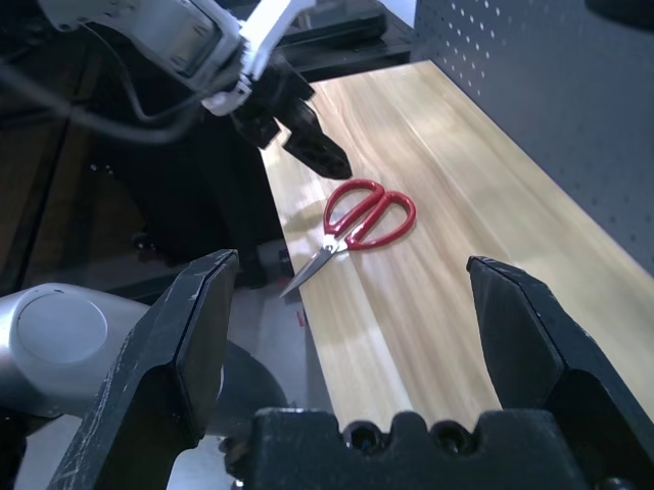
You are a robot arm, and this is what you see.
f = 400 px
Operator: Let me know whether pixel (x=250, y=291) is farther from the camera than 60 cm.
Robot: yep
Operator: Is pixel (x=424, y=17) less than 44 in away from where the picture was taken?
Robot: yep
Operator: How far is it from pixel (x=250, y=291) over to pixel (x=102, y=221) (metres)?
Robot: around 0.610 m
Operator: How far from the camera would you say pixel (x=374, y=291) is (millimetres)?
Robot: around 343 mm
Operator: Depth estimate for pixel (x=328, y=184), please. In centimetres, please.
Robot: around 44.0 cm
